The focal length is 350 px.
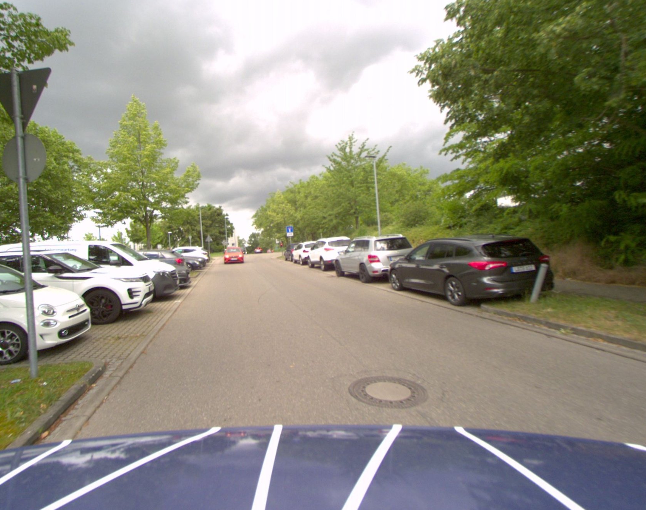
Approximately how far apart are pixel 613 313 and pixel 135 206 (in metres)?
16.8

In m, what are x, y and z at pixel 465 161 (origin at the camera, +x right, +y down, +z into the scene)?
(7.15, -4.80, 19.09)

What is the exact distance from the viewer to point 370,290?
11938 mm

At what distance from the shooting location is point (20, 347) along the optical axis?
141 inches

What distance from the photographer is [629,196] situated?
8.70m

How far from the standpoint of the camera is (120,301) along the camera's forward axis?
22.6 ft

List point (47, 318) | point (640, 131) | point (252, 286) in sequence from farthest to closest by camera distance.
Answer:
point (252, 286) > point (640, 131) > point (47, 318)

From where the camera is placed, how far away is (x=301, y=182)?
72465 mm

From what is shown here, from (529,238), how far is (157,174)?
16.3 meters

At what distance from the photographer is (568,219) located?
984 centimetres

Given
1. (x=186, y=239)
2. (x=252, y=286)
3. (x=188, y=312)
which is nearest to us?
(x=188, y=312)

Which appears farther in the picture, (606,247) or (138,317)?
(606,247)

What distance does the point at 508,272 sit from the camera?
23.7 feet

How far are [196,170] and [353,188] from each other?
43.5ft

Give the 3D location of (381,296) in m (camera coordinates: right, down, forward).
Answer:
(1.64, 1.22, 10.79)

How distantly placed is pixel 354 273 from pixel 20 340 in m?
11.1

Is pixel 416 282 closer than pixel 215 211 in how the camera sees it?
Yes

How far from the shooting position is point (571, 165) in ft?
28.6

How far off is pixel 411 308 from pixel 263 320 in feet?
11.9

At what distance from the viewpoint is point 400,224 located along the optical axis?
23.8 metres

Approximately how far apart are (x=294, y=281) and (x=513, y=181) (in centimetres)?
875

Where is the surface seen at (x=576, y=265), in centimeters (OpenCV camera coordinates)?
(645, 27, 1004)

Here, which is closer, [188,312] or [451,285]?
[451,285]
